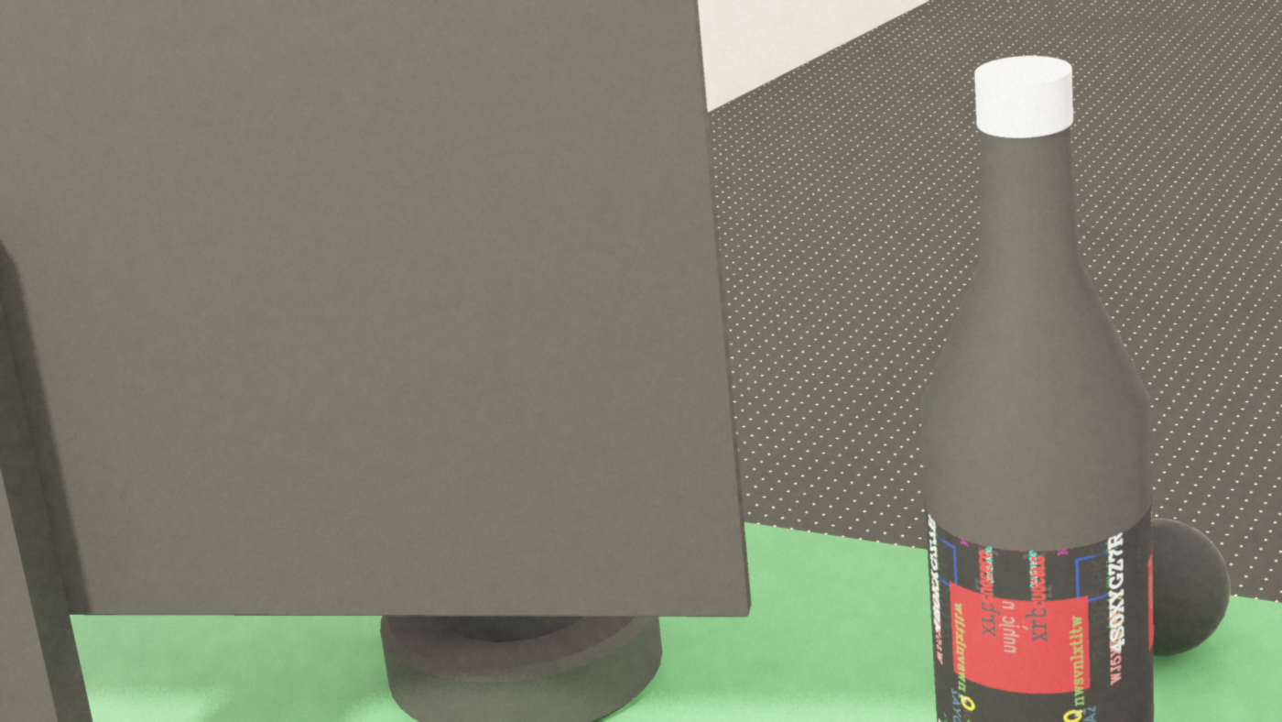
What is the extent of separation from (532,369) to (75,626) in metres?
0.419

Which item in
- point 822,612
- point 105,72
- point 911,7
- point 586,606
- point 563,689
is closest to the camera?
point 105,72

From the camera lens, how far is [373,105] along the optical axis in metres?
0.747

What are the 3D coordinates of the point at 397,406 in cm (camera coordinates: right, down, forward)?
(-8.1, 1.5, 79.0)

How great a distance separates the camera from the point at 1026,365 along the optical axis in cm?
75.7

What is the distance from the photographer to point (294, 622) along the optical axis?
1.088 m

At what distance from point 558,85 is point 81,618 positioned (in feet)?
1.613

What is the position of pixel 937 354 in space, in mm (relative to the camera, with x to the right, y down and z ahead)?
(454, -11, 3629)

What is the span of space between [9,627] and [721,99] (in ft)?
13.542

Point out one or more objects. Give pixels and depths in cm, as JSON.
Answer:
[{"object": "bottle", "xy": [1036, 448], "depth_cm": 75.7}]

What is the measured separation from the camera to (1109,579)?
78.1 cm

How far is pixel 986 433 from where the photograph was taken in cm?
76.3

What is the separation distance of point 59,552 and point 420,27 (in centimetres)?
24.3

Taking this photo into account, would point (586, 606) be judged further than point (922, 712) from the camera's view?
No

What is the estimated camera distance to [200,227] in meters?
0.775

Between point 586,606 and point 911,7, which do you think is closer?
point 586,606

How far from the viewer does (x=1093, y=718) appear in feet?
2.620

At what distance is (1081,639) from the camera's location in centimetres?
78.5
